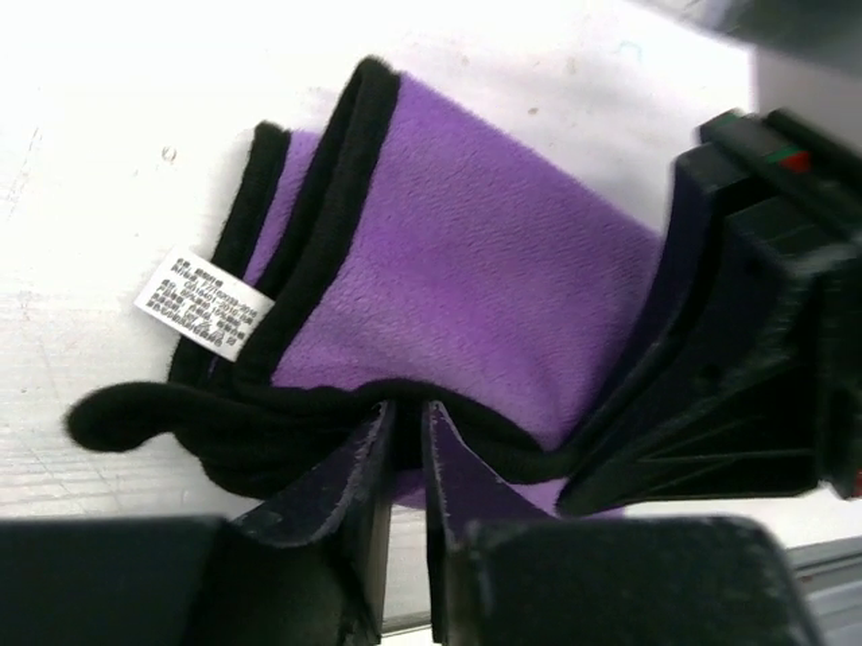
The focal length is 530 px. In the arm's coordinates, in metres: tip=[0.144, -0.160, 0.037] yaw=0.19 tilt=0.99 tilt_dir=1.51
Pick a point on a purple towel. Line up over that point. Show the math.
Purple towel: pixel (472, 242)
Going straight down, the gripper lands at: (401, 412)
Error right in the picture ≈ 0.023 m
Error up in the picture ≈ 0.054 m
Picture right, in the arm's axes = (cos(yaw), sin(yaw)) = (cos(0.19), sin(0.19)) = (0.982, 0.189)
Picture up, in the arm's axes = (-sin(yaw), cos(yaw)) = (-0.189, 0.982)
Move = error right × picture right + error up × picture up = 0.023 × (0.982, 0.189) + 0.054 × (-0.189, 0.982) = (0.012, 0.057) m
Target = tip + move = (0.144, -0.160) + (0.012, 0.057) = (0.156, -0.103) m
Length of the move = √(0.012² + 0.057²) = 0.058 m
Lined up before the move (within 0.02 m)? 0.058 ≥ 0.02, so no
